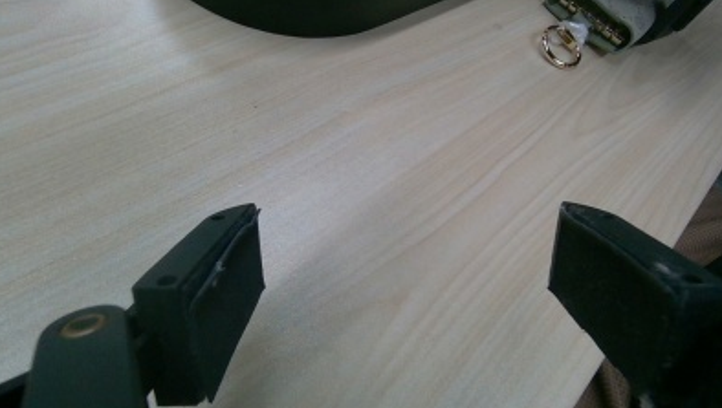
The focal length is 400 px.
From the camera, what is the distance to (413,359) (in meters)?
0.14

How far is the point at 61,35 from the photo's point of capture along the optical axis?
159 mm

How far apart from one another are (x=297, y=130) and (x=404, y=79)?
0.210 ft

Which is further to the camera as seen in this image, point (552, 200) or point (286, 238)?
point (552, 200)

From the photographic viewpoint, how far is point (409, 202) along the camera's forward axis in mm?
165

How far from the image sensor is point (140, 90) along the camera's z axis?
15.7 cm

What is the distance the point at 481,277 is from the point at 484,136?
73mm

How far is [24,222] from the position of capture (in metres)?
0.13

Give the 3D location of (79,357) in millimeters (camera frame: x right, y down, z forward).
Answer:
(-40, 22, 57)

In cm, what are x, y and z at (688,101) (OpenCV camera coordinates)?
(21.5, -6.7, 25.4)

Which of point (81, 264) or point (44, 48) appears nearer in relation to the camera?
point (81, 264)

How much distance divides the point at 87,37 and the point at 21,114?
4.2cm

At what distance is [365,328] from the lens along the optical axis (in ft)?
0.45

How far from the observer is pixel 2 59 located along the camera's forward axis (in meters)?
0.15

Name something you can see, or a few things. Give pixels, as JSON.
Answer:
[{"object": "ring", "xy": [559, 44]}]

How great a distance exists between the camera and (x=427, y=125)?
0.613ft

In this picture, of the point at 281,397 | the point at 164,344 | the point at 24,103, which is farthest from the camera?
the point at 24,103
